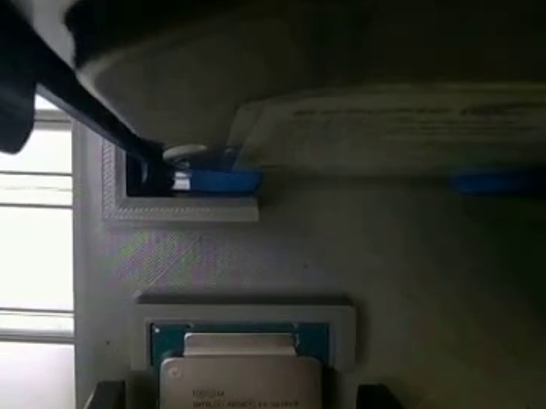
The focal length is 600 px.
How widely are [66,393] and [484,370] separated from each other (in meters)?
0.118

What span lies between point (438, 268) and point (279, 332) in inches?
1.86

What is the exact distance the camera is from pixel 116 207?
12.1 centimetres

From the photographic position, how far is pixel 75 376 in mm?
160

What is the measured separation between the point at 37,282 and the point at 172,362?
0.048 m

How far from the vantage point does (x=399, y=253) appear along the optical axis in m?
0.167

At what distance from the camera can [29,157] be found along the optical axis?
162mm

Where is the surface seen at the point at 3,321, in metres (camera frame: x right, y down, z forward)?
(-0.078, 0.034, 0.163)

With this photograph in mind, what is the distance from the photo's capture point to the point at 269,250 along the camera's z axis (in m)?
0.163

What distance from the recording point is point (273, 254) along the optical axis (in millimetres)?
163

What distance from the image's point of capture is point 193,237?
161mm

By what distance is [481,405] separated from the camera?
17.2 cm

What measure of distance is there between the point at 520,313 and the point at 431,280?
2.6 centimetres

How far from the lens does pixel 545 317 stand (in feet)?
0.566

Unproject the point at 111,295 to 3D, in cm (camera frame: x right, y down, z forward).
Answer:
(-4.4, 2.5, 15.9)

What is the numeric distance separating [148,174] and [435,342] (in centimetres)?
9.2

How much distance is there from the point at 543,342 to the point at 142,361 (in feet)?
0.359

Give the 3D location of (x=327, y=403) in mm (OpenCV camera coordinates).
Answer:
(15, 55, 165)
